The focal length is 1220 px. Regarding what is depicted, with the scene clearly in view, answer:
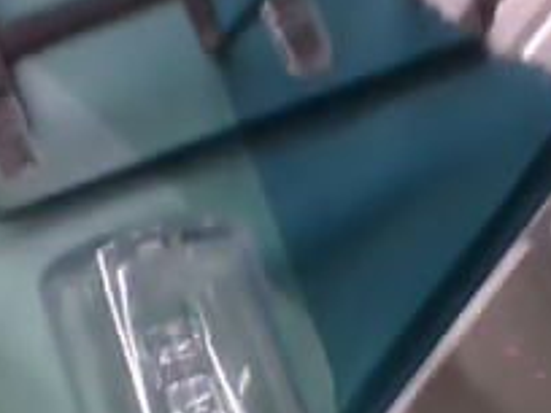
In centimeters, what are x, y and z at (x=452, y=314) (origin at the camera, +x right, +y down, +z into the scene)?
(6.4, 3.9, 43.8)

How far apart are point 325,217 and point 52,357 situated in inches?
4.34

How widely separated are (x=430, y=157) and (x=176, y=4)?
4.29 inches

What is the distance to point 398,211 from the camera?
44.4cm

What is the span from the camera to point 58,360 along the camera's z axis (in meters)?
0.429

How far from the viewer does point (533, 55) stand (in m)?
0.465

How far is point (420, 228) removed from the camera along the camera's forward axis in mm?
443

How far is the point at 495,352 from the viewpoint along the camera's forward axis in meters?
0.433

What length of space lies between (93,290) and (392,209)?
0.112 m

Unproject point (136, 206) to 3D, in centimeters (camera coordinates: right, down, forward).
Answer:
(-5.1, 0.0, 44.3)

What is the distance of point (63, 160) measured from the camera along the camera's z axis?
1.450 ft

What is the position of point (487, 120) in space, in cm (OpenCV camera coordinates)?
(7.7, -3.1, 45.0)

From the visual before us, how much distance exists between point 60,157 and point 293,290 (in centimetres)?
9.7

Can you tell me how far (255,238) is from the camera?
44.3cm

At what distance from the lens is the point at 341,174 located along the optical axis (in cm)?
44.6

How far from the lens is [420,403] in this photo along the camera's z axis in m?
0.429

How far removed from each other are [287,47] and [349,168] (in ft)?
0.452
